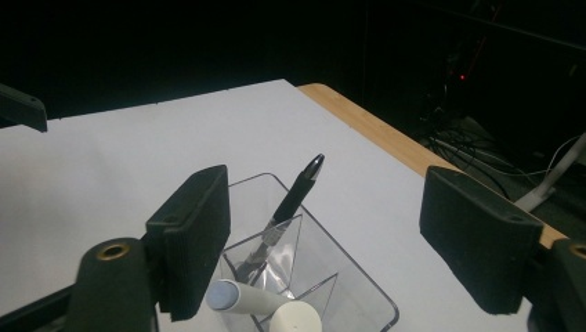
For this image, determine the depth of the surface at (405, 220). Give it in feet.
1.1 feet

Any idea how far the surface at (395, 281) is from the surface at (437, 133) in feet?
6.1 feet

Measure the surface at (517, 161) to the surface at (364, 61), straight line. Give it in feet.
3.5 feet

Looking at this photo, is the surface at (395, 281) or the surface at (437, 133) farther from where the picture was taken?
the surface at (437, 133)

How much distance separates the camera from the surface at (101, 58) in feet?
2.4 feet

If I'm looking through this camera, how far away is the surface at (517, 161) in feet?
5.5 feet

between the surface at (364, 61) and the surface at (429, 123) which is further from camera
the surface at (429, 123)

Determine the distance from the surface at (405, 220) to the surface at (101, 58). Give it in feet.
2.6 feet

